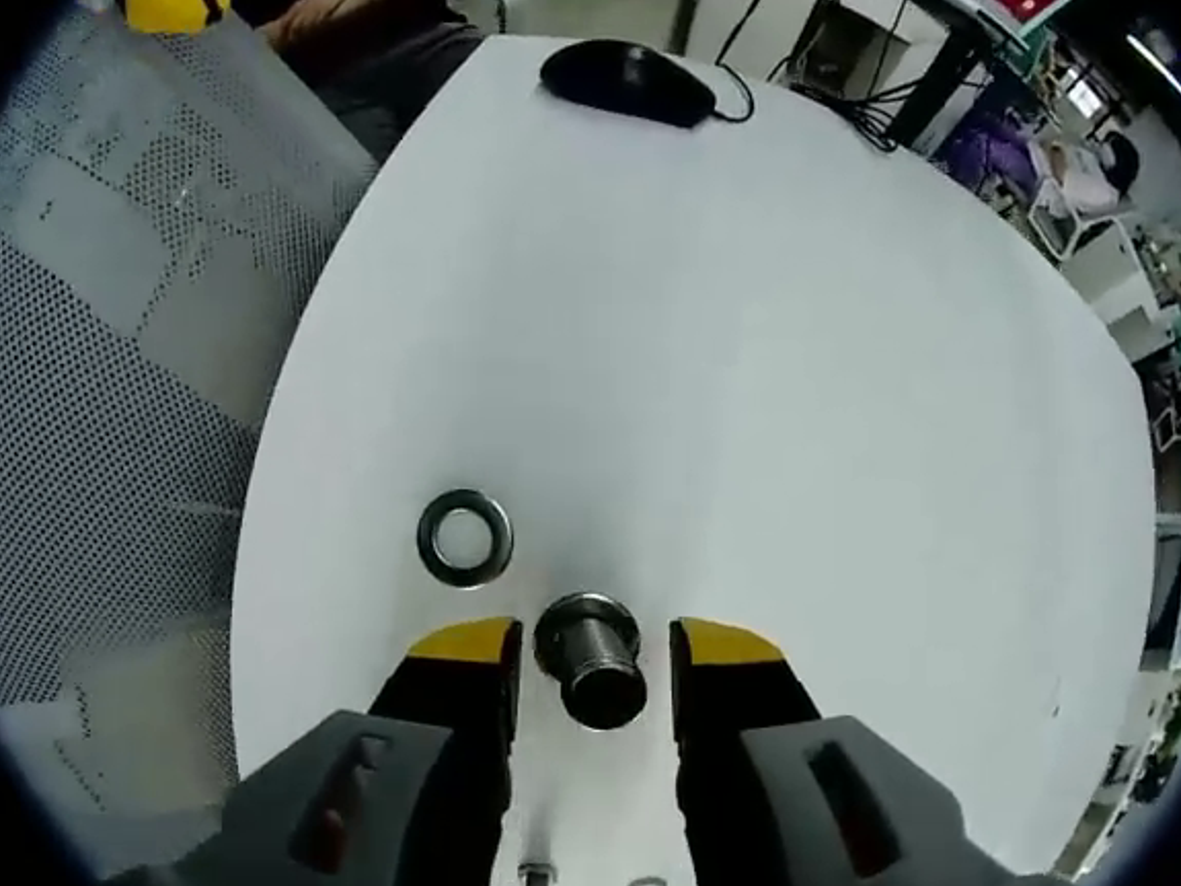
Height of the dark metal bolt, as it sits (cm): 6.8
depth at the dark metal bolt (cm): 10.4
